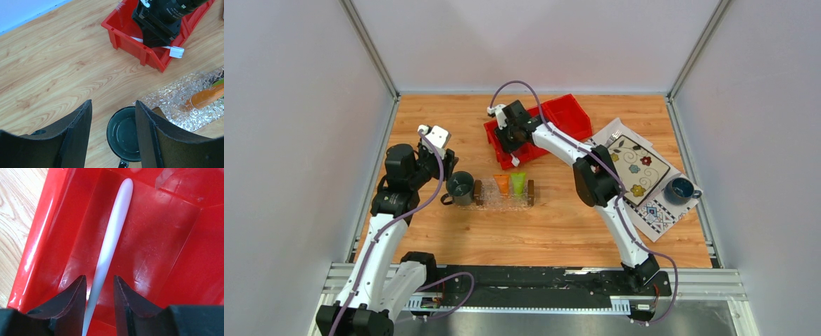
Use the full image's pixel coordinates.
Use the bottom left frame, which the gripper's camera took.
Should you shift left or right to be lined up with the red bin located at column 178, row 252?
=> Right.
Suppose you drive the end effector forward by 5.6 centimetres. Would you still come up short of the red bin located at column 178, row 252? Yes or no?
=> No.
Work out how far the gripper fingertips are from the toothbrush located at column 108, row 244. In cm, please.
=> 3.6 centimetres.
